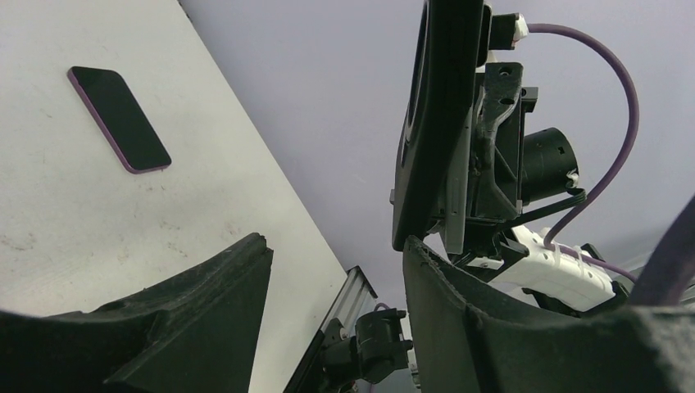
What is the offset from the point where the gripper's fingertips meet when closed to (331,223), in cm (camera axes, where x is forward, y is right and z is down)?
(67.7, -2.8, 3.5)

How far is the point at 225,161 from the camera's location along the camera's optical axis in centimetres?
61.0

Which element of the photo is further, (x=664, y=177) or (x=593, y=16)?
(x=664, y=177)

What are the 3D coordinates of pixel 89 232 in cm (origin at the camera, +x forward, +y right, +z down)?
(35.3, -25.7, 3.1)

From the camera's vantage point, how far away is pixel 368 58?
72.6 cm

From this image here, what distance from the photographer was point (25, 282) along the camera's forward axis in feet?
0.950

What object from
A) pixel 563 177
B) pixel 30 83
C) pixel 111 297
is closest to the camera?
pixel 563 177

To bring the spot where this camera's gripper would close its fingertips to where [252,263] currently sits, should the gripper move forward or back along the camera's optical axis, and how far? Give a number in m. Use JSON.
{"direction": "back", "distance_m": 0.029}

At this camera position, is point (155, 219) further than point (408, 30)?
No

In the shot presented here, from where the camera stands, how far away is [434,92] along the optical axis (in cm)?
10.2

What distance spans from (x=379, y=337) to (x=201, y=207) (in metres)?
0.314

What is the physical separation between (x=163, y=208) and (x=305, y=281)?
287 mm

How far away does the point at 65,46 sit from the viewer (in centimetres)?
43.7

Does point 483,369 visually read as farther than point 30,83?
No

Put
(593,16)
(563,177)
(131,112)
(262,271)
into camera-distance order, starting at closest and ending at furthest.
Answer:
(262,271) → (563,177) → (131,112) → (593,16)

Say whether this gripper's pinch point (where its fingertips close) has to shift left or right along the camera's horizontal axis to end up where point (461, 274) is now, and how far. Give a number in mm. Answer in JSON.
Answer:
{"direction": "right", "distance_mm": 37}

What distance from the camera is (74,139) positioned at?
0.388 m

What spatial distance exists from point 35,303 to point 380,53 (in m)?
0.664

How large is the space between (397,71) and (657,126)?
0.512 metres

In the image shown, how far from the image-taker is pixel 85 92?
419mm

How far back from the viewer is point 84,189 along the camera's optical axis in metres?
0.370

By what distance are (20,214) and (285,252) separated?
38.0 cm

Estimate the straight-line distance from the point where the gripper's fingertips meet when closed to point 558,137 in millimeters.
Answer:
243

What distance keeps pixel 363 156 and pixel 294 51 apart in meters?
0.268

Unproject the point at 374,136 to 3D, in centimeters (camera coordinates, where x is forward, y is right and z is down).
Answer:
(75.9, 6.3, -13.8)

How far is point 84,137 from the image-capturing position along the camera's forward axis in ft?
1.311

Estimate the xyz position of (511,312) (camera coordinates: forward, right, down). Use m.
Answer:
(0.069, 0.033, 0.022)
